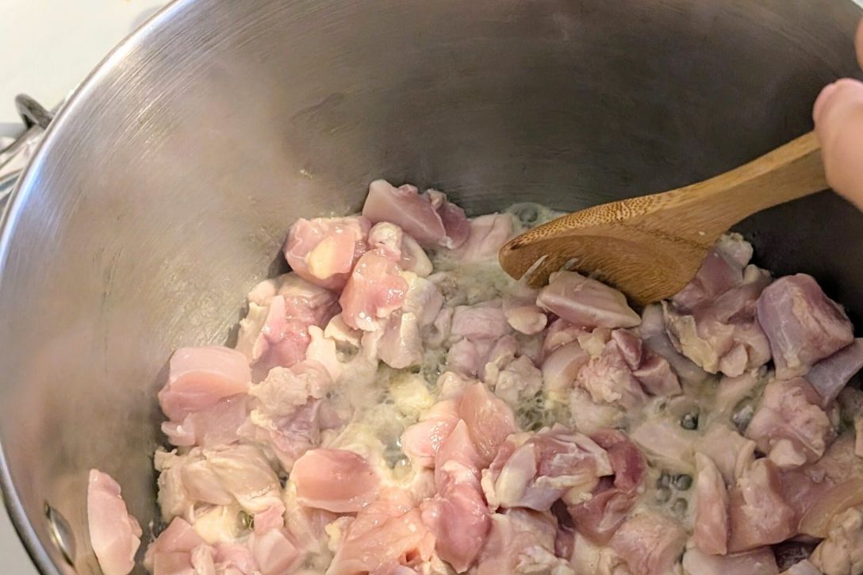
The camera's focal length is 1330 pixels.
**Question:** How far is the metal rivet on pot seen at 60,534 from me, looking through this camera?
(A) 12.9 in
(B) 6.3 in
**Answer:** A

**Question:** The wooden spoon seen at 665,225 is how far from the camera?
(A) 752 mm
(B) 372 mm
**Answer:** B

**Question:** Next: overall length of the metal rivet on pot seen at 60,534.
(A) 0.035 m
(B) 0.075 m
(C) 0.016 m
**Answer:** C

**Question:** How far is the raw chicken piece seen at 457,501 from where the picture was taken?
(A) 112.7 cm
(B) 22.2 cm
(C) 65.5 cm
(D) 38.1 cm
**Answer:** D

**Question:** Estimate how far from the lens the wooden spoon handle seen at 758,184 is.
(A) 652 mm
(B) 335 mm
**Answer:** B

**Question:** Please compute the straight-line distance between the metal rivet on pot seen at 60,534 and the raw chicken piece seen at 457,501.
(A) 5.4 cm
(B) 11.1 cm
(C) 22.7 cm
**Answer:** B

